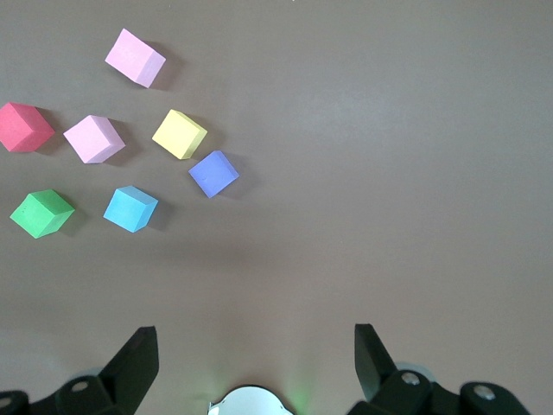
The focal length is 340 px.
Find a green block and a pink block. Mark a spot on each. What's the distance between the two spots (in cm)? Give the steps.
Green block: pixel (43, 212), depth: about 60.0 cm
Pink block: pixel (131, 56), depth: about 55.2 cm
Offset across the image: about 31.7 cm
Depth offset = 60.0 - 55.2 = 4.8 cm
Total distance = sqrt(offset across the image^2 + depth offset^2) = sqrt(31.7^2 + 4.8^2) = 32.1 cm
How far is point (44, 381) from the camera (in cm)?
73.4
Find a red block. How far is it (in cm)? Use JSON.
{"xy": [23, 129], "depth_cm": 57.6}
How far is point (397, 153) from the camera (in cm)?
62.6
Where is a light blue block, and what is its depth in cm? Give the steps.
Location: (130, 211)
Edges: (111, 199), (150, 218)
Size in the image = sqrt((150 - 111)^2 + (218 - 199)^2) = 43 px
Real size: about 7.6 cm
Distance from the camera = focal length * real size / size in the image = 340 * 7.6 / 43 = 60.1 cm
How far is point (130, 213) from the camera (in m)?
0.600
